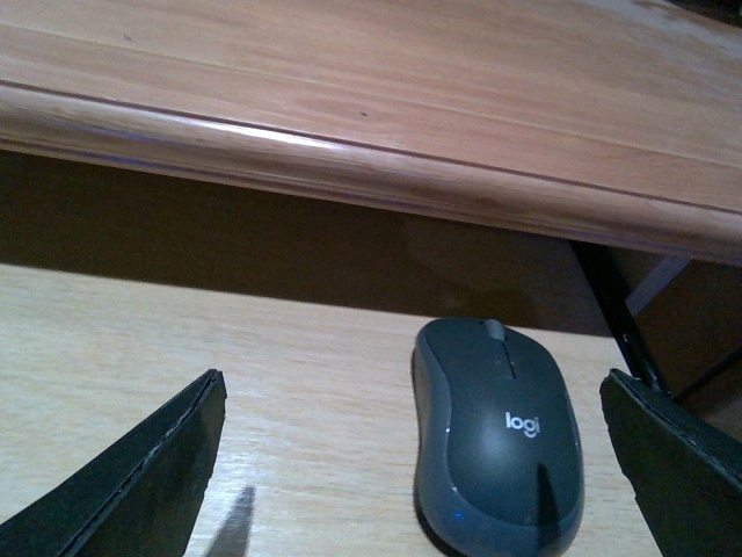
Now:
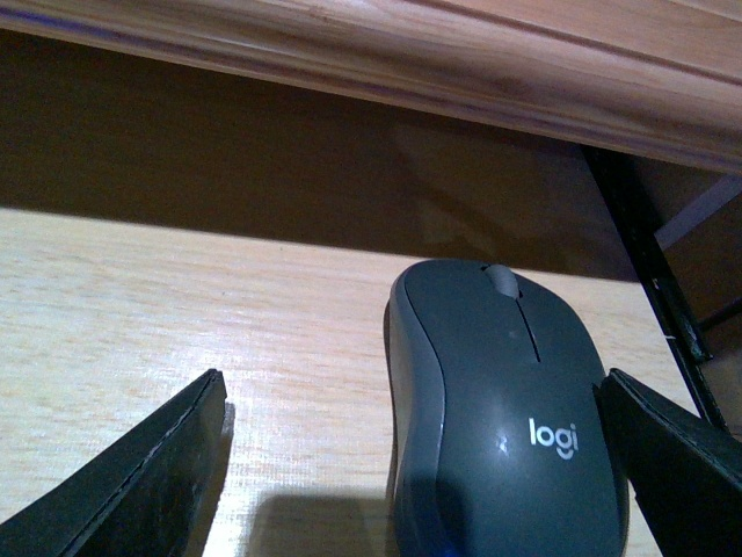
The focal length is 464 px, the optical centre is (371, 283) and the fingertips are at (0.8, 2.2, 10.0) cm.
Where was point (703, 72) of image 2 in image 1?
[613, 189]
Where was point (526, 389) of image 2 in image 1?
[505, 395]
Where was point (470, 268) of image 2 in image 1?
[471, 322]
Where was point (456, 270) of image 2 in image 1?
[461, 324]
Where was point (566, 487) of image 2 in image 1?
[531, 455]
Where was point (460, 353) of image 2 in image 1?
[462, 373]
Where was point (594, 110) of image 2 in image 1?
[545, 215]
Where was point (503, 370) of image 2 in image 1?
[490, 384]
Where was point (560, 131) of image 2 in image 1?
[527, 227]
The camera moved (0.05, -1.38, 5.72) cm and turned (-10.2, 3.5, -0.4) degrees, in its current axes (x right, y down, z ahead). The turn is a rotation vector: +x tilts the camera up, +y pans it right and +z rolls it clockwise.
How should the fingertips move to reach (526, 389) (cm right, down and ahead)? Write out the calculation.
Match in image 1: (505, 395)
Lens distortion: small
With the camera's turn undone = (505, 395) rotated by (10.2, -3.5, 0.4) degrees = (471, 310)
Disparity in y = 310 - 389 = -79 px
Pixels from centre = 310 - 283 = 27 px
Depth = (focal length * move down - pixels from centre * move ahead) / disparity = (464 * (-1.38) - 27 * 5.72) / (-79) = (-640.32 - 154.44) / (-79) = -794.76 / (-79) = 10.1 cm
Right of the camera = (x - centre x) * depth / focal length = (526 - 371) * 10.1 / 464 = 3.4 cm
Down from the camera = (y - centre y) * depth / focal length = (389 - 283) * 10.1 / 464 = 2.3 cm
Offset = (right, down, depth) - fingertips = (3.4, 2.3, 10.1) - (0.8, 2.2, 10.0) = (2.6, 0.1, 0.1) cm
Would closing now pinch that exact spot? maybe
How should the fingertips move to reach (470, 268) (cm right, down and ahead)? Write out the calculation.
Match in image 1: (471, 322)
Lens distortion: small
With the camera's turn undone = (471, 322) rotated by (10.2, -3.5, 0.4) degrees = (442, 240)
Disparity in x = 442 - 470 = -28 px
Pixels from centre = 442 - 371 = 71 px
Depth = (focal length * move right - pixels from centre * move ahead) / disparity = (464 * 0.05 - 71 * 5.72) / (-28) = (23.2 - 406.12) / (-28) = -382.92 / (-28) = 13.7 cm
Right of the camera = (x - centre x) * depth / focal length = (470 - 371) * 13.7 / 464 = 2.9 cm
Down from the camera = (y - centre y) * depth / focal length = (268 - 283) * 13.7 / 464 = -0.4 cm
Offset = (right, down, depth) - fingertips = (2.9, -0.4, 13.7) - (0.8, 2.2, 10.0) = (2.1, -2.6, 3.7) cm
Would closing now pinch that exact spot? no
